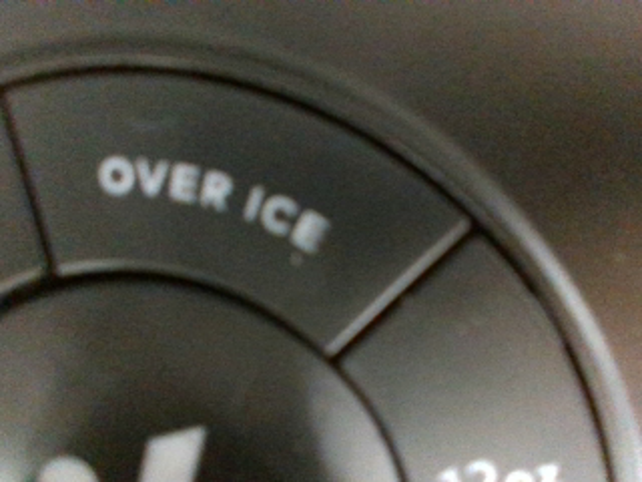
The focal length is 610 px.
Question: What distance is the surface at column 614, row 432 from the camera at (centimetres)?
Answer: Maybe 4.0 centimetres.

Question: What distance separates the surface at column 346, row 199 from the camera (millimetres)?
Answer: 40 millimetres from the camera.

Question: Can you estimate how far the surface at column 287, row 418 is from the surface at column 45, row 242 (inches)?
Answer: ~0.8 inches

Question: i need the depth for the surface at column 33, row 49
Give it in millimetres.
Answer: Roughly 42 millimetres from the viewpoint.

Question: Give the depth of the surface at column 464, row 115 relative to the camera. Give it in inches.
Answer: I'd say 1.5 inches.

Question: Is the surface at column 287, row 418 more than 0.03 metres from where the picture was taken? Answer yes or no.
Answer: yes

